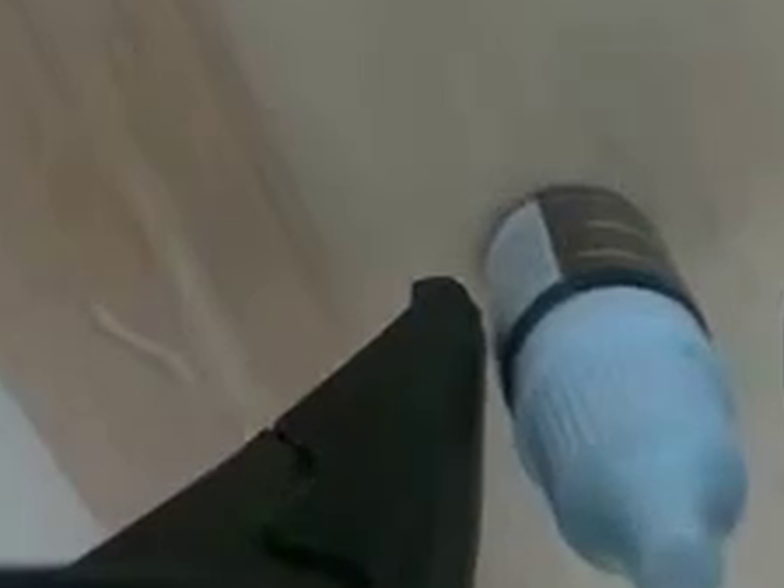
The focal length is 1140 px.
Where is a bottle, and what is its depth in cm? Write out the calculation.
Pixel: (614, 372)
Edges: (516, 425), (723, 373)
Size in the image = sqrt((723 - 516)**2 + (425 - 373)**2) = 213 px
Physical size ~ 1.8 cm
Depth = focal length * physical size / size in the image = 1140 * 1.8 / 213 = 9.6 cm
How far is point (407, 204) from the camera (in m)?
0.12
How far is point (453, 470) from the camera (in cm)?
8.3
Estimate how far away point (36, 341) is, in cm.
11.9
